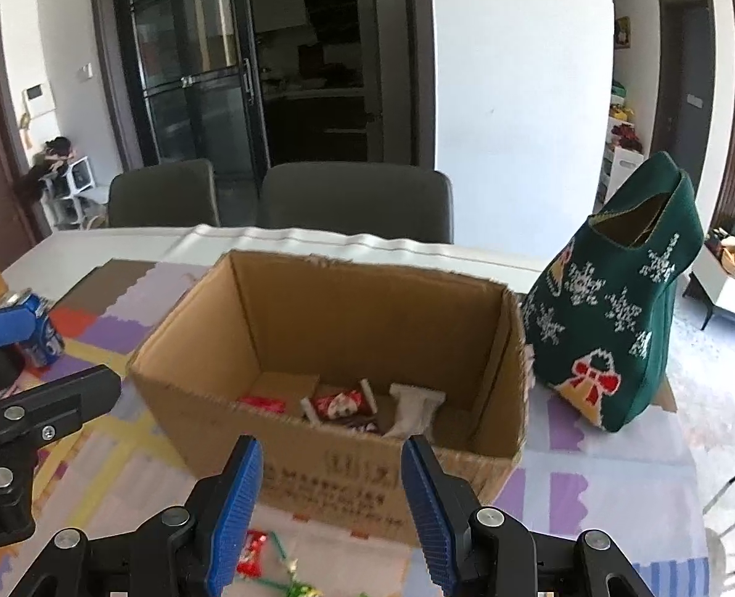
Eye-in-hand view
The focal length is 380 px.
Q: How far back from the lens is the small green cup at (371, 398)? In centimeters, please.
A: I can't find the small green cup in this picture.
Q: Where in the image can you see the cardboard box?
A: (327, 473)
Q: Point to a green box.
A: I can't tell, because I don't see any green box.
